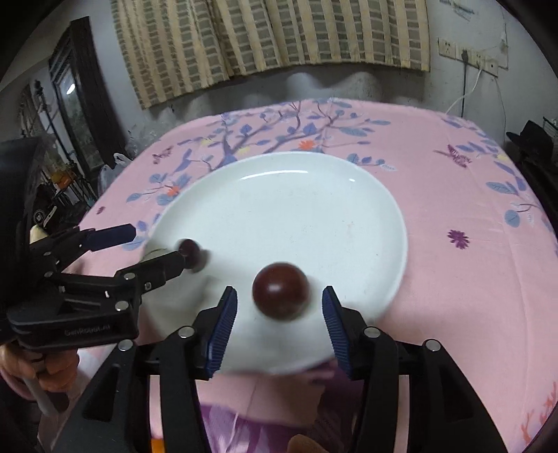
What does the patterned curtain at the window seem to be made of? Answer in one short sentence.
It seems to be made of fabric.
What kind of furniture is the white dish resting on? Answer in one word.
Table
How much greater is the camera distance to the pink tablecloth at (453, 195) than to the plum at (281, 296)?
7 cm
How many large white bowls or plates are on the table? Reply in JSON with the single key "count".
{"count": 1}
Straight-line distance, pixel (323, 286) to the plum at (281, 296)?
5 cm
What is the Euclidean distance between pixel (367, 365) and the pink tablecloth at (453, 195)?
25 cm
